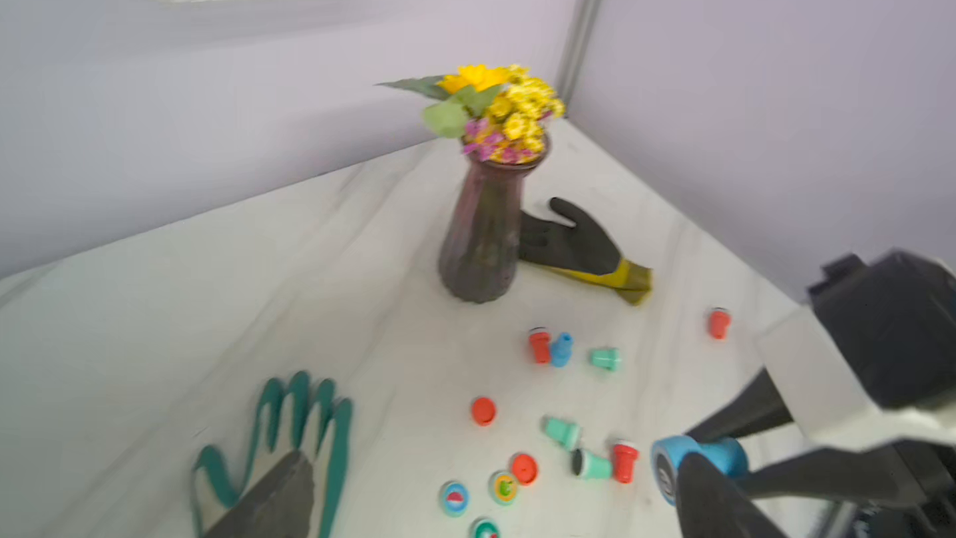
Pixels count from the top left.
> If the end effector travels 0.2 metres straight along where it's pointed, does it stop short of the vase near (484, 238)? (yes/no)
Yes.
> Work out how far left or right the vase near (484, 238) is from the claw.
0.017 metres left.
